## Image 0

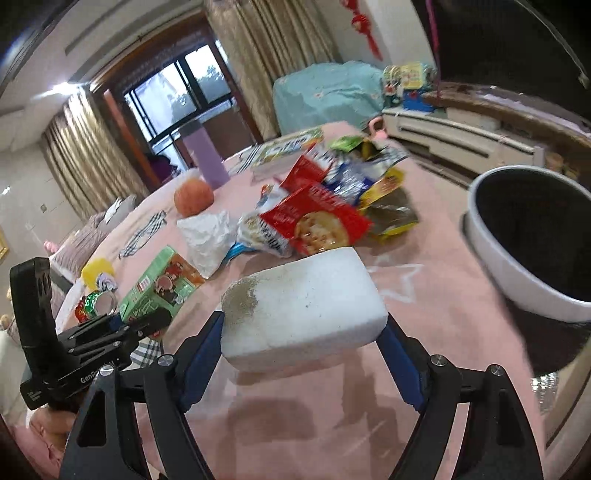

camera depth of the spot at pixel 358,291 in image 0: 0.099 meters
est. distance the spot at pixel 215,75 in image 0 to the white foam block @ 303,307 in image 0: 4.149 meters
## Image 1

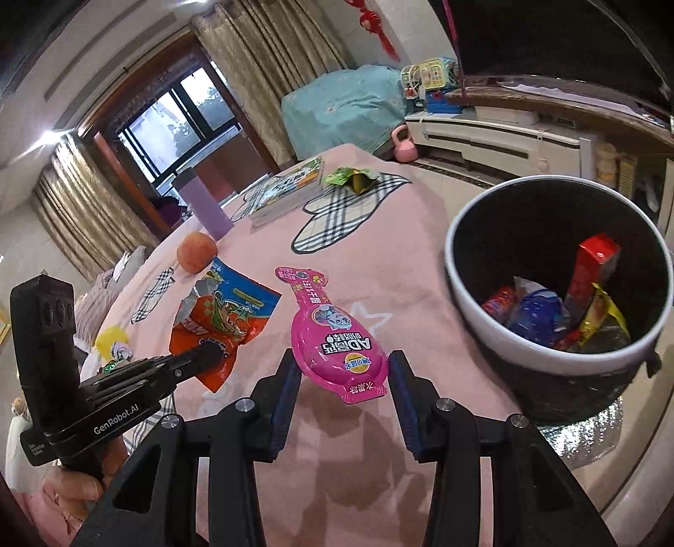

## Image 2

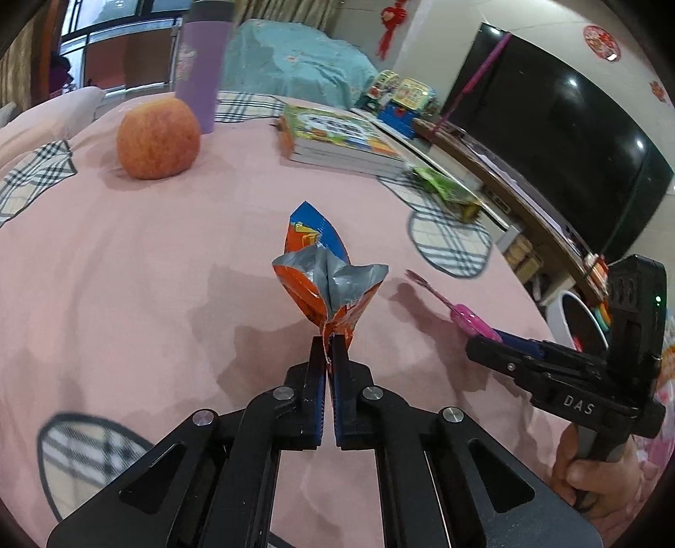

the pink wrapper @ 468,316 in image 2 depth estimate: 0.166 meters
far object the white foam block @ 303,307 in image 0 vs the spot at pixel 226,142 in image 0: the spot at pixel 226,142 in image 0
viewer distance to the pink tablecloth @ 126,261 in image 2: 0.142 meters
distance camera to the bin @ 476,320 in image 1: 0.140 meters
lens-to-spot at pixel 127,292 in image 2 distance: 0.129 meters
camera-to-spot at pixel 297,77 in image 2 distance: 1.128 meters
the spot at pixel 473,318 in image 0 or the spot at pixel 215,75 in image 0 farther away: the spot at pixel 215,75 in image 0
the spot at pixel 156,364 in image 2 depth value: 0.112 meters
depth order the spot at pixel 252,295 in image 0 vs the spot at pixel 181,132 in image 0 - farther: the spot at pixel 181,132 in image 0
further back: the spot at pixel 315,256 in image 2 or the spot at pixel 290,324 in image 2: the spot at pixel 290,324 in image 2
